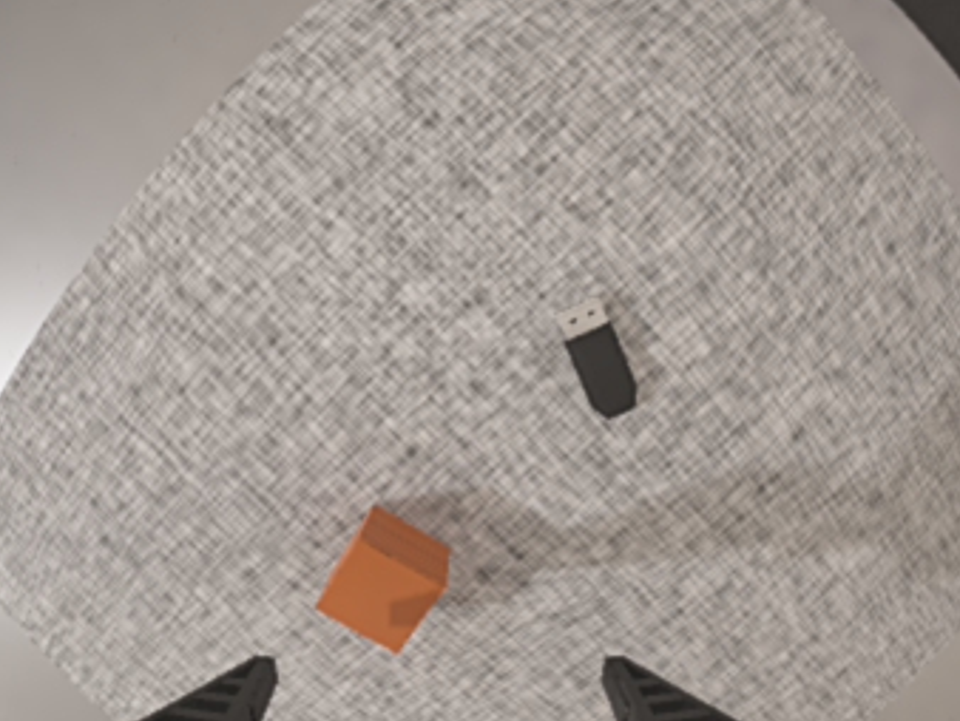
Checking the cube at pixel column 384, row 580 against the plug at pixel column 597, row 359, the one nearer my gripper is the cube.
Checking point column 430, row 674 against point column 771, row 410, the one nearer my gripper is point column 430, row 674.
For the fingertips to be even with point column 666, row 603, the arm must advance 5.0 centimeters.
